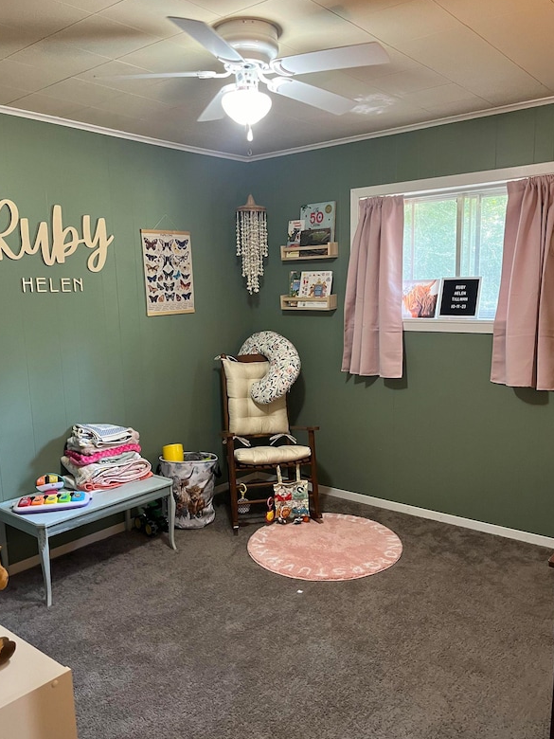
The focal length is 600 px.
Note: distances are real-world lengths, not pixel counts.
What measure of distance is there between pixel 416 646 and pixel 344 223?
269 cm

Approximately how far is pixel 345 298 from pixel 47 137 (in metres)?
2.08

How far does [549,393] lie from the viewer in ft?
11.2

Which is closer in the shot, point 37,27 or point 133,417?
point 37,27

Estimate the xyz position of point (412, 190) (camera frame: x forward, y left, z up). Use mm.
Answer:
(3770, -850, 1120)

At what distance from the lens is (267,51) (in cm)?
229

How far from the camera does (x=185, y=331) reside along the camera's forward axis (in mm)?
4232

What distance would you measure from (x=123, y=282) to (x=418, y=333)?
1916 mm

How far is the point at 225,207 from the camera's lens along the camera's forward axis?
4459mm

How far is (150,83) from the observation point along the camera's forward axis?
2.76 meters

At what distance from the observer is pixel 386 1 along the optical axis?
1997mm

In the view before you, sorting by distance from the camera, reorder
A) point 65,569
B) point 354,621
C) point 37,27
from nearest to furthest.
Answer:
point 37,27
point 354,621
point 65,569

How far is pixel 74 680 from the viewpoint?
7.85 feet

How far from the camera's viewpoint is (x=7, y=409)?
327 centimetres

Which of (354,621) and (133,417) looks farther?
(133,417)

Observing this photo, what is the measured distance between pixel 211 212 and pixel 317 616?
2850mm

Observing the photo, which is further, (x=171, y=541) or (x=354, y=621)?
(x=171, y=541)

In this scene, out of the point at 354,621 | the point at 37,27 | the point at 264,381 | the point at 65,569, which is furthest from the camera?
the point at 264,381

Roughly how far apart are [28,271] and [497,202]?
2.74 metres

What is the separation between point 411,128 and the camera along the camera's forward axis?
371cm

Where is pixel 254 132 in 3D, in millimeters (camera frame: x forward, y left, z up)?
(3723, 141, 1470)

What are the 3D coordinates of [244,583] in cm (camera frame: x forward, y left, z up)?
(316, 17, -113)

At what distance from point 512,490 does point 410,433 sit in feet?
2.37
